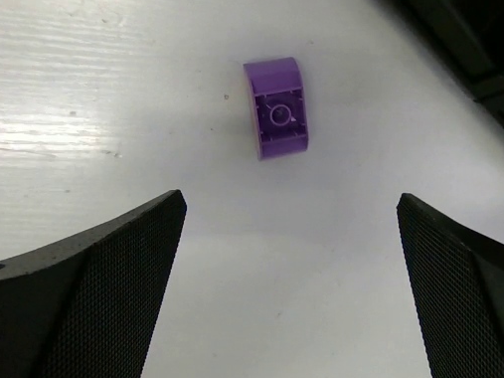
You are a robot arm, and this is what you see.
- Estimate the straight-line distance from the gripper tips to the lone purple lego at column 277, row 106.
- 9.8 cm
- Estimate the straight-line distance from the gripper tips to the black tray at column 435, row 1.
- 15.2 cm
